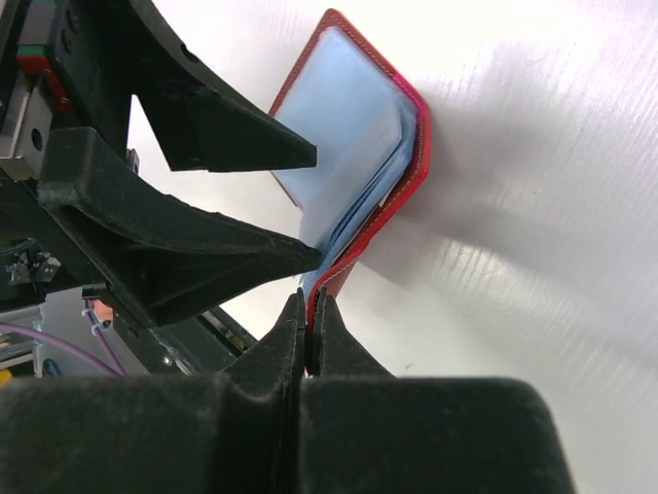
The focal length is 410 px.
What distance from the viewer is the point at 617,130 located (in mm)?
153

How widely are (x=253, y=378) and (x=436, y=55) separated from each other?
17.8cm

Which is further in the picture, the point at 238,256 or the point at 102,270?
the point at 238,256

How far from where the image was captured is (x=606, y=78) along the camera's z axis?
0.152 m

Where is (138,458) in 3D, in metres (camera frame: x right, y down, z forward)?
(-0.015, 0.016, 0.030)

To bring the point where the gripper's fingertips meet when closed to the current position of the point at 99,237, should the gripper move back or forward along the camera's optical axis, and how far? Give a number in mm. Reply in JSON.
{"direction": "back", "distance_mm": 33}

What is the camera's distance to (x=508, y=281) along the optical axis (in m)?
0.190

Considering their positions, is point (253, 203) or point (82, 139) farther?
point (253, 203)

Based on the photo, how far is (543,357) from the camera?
18.5 cm

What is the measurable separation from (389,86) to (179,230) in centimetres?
13.2

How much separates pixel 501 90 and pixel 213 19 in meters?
0.221

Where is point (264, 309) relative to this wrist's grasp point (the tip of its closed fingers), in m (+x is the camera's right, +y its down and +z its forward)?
(-0.046, 0.027, 0.163)

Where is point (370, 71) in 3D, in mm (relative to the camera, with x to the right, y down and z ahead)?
(20, -92, 208)

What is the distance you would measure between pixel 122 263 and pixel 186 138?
82 millimetres

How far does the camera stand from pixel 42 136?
0.110 meters

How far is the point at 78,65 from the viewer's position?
123 mm

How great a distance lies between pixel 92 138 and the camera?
9.8cm

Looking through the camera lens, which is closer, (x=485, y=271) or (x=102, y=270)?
(x=102, y=270)

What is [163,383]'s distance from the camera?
34 millimetres

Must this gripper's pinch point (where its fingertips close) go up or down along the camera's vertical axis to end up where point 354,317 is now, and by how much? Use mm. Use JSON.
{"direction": "down", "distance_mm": 23}

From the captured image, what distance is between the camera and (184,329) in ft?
1.320

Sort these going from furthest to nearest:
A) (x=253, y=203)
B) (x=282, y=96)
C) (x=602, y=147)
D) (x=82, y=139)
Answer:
1. (x=253, y=203)
2. (x=282, y=96)
3. (x=602, y=147)
4. (x=82, y=139)

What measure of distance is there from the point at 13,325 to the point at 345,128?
77.2 cm

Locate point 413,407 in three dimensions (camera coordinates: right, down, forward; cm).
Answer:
(0.7, 1.3, 3.2)

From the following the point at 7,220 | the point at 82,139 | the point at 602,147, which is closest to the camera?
the point at 82,139

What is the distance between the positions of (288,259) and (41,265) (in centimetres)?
40.9

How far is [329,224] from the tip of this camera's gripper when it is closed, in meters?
0.051
